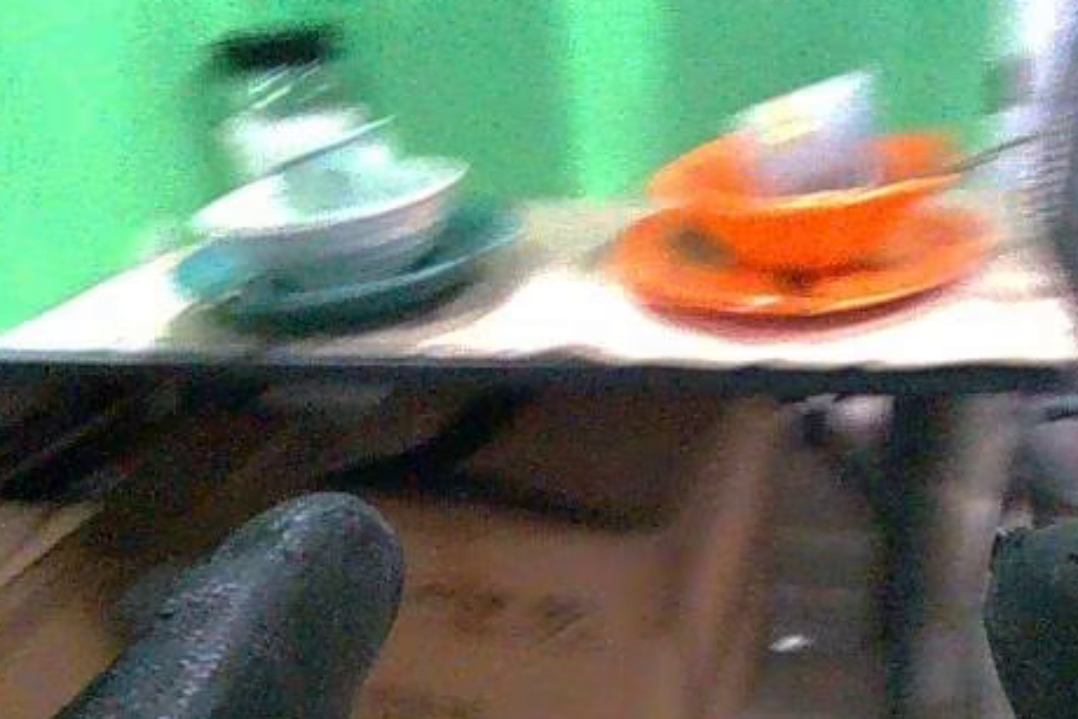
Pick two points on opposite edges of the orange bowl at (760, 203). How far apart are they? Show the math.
Real span ≈ 13.5 cm
Edge pixels: (673, 205), (919, 201)
Apparent span = sqrt((919 - 673)^2 + (205 - 201)^2) = 246 px
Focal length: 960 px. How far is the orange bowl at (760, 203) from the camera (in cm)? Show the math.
Depth = focal length * real span / apparent span = 960 * 13.5 / 246 = 52.7 cm
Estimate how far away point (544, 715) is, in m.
0.815
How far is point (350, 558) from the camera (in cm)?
9.0
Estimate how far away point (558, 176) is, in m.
0.792
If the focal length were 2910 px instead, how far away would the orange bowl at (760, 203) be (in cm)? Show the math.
Depth = focal length * real span / apparent span = 2910 * 13.5 / 246 = 159.7 cm
